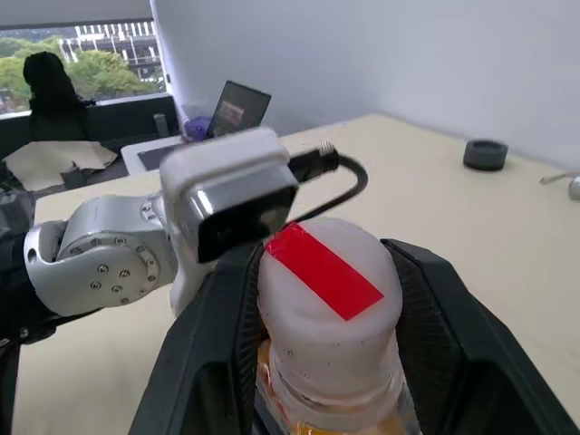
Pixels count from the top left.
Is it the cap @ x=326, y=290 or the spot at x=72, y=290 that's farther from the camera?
The spot at x=72, y=290
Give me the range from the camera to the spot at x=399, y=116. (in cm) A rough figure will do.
About 85 centimeters
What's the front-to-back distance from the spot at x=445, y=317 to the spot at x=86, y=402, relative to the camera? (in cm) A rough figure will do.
About 22 centimeters
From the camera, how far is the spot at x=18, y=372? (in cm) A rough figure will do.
About 31 centimeters
